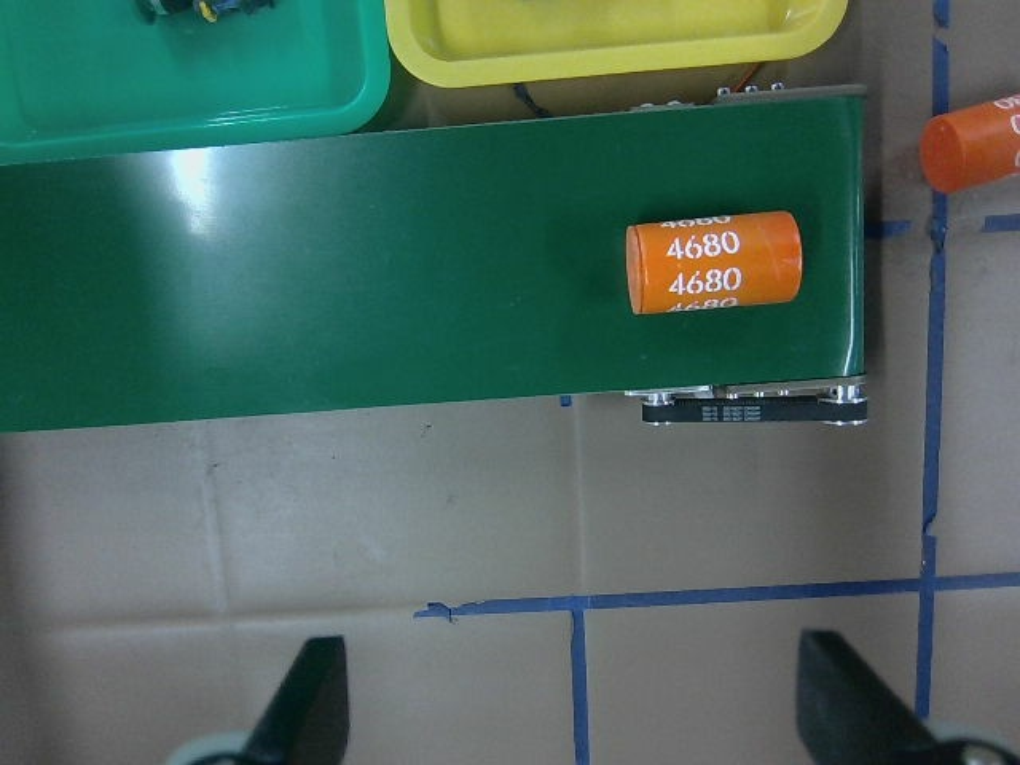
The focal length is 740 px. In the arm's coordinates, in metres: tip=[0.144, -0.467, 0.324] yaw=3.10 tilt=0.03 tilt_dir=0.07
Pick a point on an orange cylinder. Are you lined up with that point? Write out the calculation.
Orange cylinder: at (724, 262)
Where the gripper would land: (547, 422)
Error right in the image ≈ 0.088 m
Error up in the image ≈ 0.096 m
Image right, in the arm's axes = (cos(yaw), sin(yaw)) = (cos(3.10), sin(3.10)) = (-0.999, 0.042)
Image up, in the arm's axes = (-sin(yaw), cos(yaw)) = (-0.042, -0.999)
Move = error right × image right + error up × image up = 0.088 × (-0.999, 0.042) + 0.096 × (-0.042, -0.999) = (-0.092, -0.092) m
Goal = tip + move = (0.144, -0.467) + (-0.092, -0.092) = (0.052, -0.559) m
Distance to move = √((-0.092)² + (-0.092)²) = 0.130 m
Lined up (within 0.02 m)? 0.130 ≥ 0.02, so no
